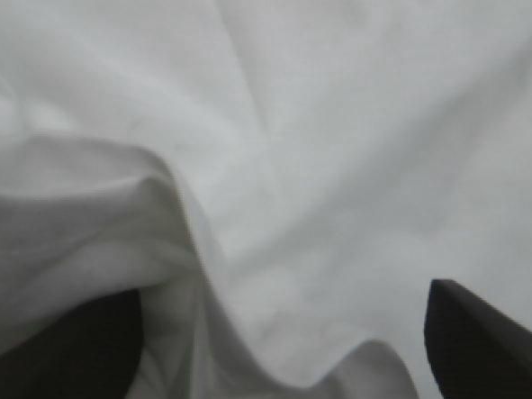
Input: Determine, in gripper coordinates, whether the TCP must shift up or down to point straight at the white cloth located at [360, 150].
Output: Up.
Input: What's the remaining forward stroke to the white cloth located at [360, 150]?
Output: 3.7 centimeters.
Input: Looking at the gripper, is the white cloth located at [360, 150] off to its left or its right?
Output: Right.
